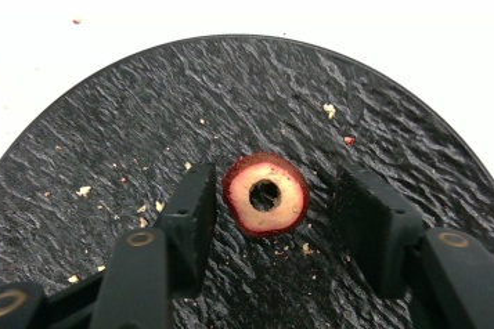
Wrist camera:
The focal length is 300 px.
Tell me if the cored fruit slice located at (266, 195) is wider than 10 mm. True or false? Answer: True
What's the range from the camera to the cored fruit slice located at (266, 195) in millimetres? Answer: 105
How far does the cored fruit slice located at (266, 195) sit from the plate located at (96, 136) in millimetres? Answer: 74
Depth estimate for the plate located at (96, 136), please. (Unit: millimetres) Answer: 123
